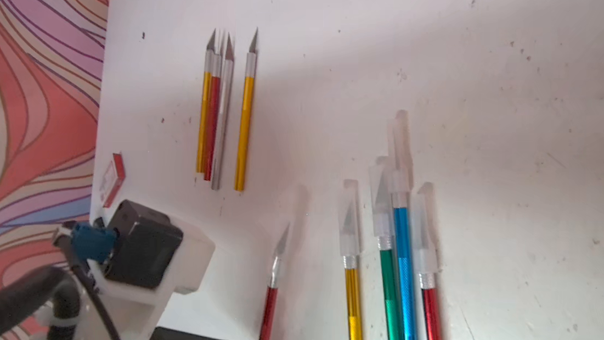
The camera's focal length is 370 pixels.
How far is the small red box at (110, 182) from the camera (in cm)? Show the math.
Real span ~ 6.5 cm
Edge pixels: (103, 200), (122, 158)
Apparent span = sqrt((122 - 103)**2 + (200 - 158)**2) = 46 px
Distance from the camera = focal length * real span / apparent span = 370 * 6.5 / 46 = 52.3 cm
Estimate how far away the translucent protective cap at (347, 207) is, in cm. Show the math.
Real span ~ 4.8 cm
Edge pixels: (347, 180), (349, 257)
Apparent span = sqrt((349 - 347)**2 + (257 - 180)**2) = 77 px
Distance from the camera = focal length * real span / apparent span = 370 * 4.8 / 77 = 23.1 cm
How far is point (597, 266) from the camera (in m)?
0.159
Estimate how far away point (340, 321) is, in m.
0.248
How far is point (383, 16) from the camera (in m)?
0.241
